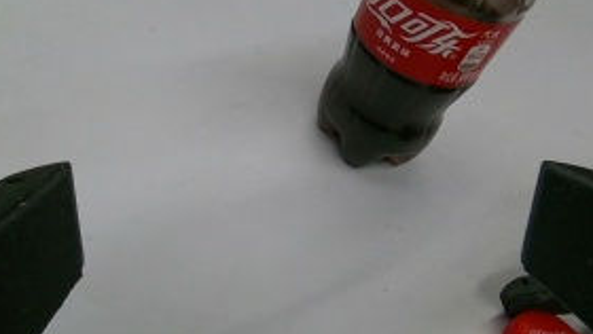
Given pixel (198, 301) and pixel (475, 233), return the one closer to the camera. pixel (198, 301)
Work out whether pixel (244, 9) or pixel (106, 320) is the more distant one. pixel (244, 9)
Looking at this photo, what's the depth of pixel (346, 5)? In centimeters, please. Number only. 34.0
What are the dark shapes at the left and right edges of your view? They look like the jaws of my gripper.
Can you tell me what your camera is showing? I see a pale surface with a red-labelled bottle of dark drink near the top, a partly visible red object in the bottom right, and dark gripper jaws at both sides.
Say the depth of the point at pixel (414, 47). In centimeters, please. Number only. 18.4
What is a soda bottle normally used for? Holding a drink.
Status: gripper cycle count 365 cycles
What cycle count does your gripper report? My gripper reports 365 cycles.
